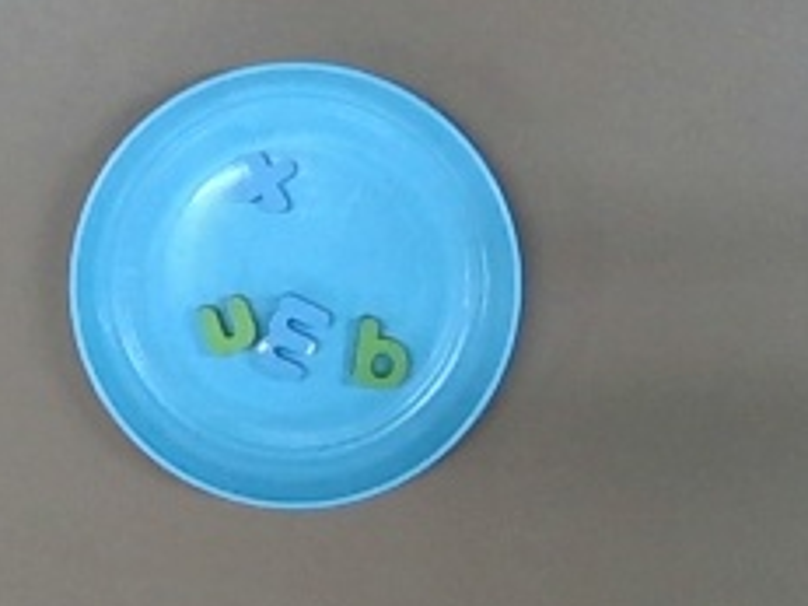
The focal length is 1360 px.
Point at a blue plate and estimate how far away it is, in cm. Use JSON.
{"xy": [299, 243], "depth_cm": 61.9}
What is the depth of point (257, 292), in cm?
62.1
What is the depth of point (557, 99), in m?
0.618
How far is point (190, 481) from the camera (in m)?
0.607
